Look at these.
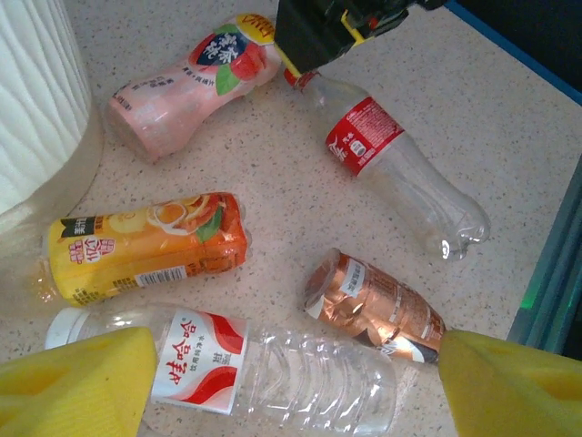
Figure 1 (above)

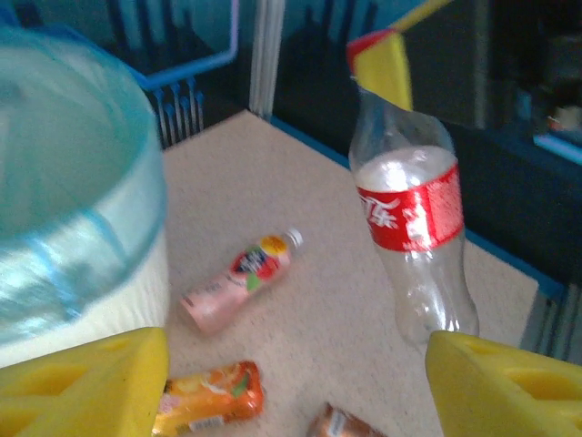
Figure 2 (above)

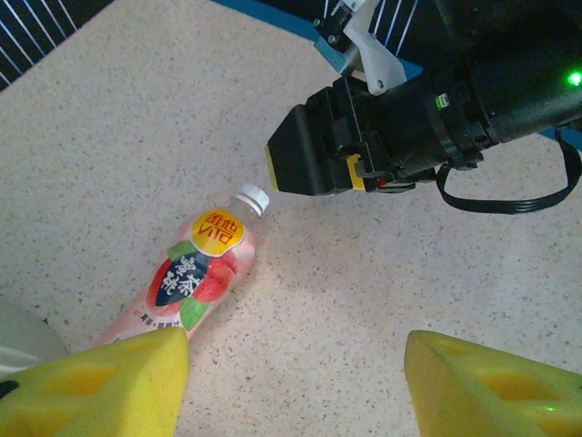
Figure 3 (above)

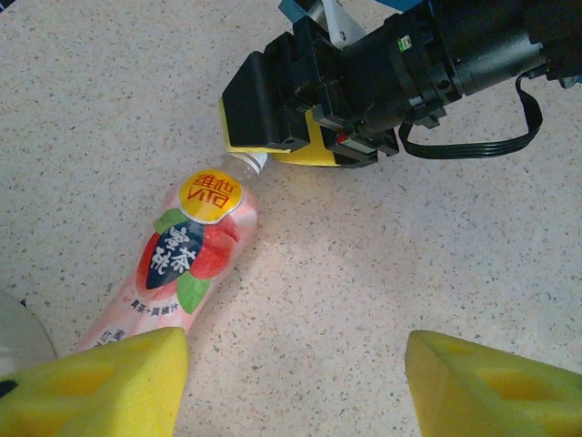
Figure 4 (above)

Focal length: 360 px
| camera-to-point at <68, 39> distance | 361 millimeters. |
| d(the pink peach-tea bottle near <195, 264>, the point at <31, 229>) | 170 millimeters. |
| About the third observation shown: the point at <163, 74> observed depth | 433 millimeters. |
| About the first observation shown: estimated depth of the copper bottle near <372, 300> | 253 millimeters. |
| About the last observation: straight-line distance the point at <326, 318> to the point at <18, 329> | 210 millimeters. |
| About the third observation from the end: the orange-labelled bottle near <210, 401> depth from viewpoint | 366 millimeters. |
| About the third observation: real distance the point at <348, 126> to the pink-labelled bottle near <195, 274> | 151 millimeters. |
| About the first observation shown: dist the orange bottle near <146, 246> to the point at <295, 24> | 194 millimeters. |
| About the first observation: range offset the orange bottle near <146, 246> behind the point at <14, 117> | 45 millimeters. |
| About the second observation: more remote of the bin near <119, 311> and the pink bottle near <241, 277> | The pink bottle. |
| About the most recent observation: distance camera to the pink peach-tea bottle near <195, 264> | 220 millimeters. |
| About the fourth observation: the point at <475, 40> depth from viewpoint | 165 millimeters. |
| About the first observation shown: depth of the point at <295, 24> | 264 millimeters. |
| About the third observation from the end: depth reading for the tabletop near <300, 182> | 707 millimeters. |
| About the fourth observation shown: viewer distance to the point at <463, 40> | 167 millimeters. |
